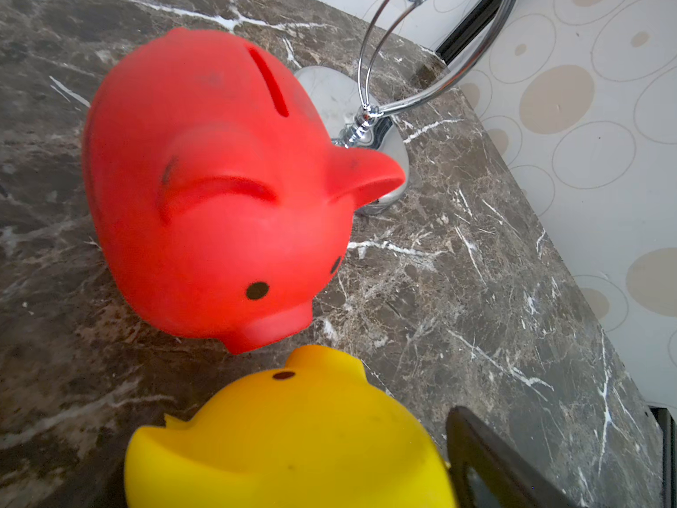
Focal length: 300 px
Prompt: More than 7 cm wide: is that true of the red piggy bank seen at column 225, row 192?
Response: Yes

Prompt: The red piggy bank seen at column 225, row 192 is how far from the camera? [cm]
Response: The red piggy bank seen at column 225, row 192 sits about 7.9 cm away.

